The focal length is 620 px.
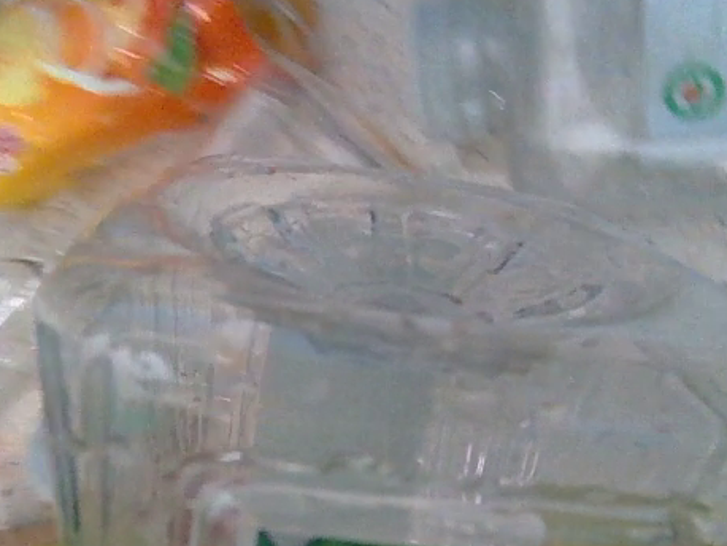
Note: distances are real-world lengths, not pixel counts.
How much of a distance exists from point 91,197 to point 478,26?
169 mm

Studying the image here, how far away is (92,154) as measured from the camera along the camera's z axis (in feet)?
0.656

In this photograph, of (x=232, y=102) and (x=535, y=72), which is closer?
(x=535, y=72)

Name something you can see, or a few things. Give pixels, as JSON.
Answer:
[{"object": "green-leaf-labelled clear bottle", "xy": [430, 402]}]

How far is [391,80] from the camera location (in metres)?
0.205

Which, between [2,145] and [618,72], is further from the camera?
[2,145]

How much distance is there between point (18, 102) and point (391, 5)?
11.9cm

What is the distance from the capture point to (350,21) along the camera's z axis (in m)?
0.209

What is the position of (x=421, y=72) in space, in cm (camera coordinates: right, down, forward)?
(1.4, -4.9, 15.7)

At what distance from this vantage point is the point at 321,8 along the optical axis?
21.3 centimetres

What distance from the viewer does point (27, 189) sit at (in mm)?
209

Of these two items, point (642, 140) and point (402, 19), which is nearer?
point (642, 140)

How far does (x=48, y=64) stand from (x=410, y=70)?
0.108 meters

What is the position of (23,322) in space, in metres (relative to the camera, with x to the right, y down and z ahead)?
(-0.115, 0.017, 0.204)

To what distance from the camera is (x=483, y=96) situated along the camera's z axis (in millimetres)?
155

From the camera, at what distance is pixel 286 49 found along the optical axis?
0.177m

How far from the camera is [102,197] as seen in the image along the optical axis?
0.245 metres

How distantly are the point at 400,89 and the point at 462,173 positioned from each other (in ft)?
0.112
